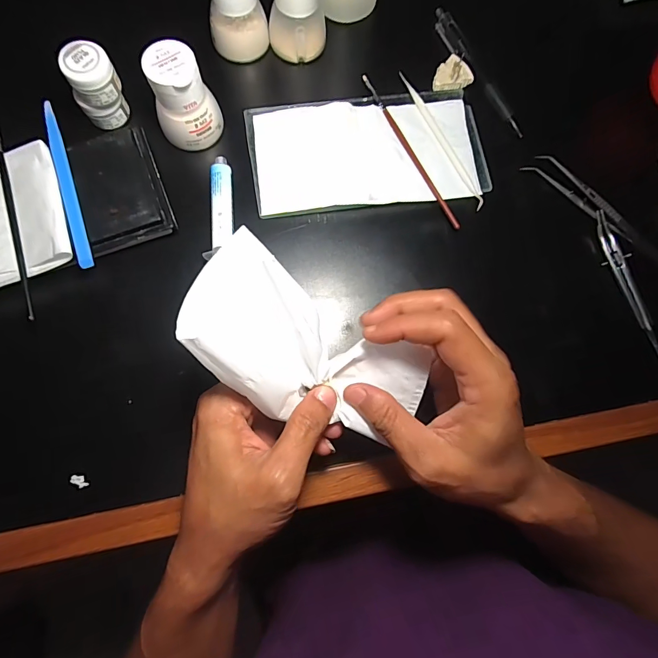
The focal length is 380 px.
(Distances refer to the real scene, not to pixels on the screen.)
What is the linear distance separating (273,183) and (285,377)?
177 mm

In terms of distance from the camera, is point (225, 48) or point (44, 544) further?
point (225, 48)

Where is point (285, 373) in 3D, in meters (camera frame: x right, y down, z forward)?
(-0.025, 0.026, 0.219)

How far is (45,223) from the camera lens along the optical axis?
270 millimetres

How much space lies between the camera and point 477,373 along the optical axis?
19.9 cm

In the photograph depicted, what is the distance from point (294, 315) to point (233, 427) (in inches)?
2.85

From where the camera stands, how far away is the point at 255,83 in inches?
14.82

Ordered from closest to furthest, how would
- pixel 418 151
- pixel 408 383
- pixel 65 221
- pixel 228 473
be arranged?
pixel 228 473
pixel 408 383
pixel 65 221
pixel 418 151

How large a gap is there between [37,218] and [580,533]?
425 millimetres

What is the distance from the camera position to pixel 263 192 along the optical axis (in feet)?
1.02

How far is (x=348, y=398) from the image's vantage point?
0.23 meters

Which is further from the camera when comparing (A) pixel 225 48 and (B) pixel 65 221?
(A) pixel 225 48

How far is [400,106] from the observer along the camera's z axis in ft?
1.09

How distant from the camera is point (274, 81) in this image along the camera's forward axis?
379mm

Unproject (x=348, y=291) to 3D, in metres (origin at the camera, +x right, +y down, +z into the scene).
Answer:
(0.016, -0.030, 0.305)

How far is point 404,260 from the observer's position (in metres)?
0.32

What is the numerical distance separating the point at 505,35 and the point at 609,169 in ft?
0.91

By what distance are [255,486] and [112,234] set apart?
21.5cm

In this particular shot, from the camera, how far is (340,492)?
10.76 inches

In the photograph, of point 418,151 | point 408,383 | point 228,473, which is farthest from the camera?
point 418,151

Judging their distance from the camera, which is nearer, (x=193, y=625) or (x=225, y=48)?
(x=193, y=625)

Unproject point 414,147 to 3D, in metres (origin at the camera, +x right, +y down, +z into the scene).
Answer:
(0.074, -0.158, 0.328)

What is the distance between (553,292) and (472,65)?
0.22 m
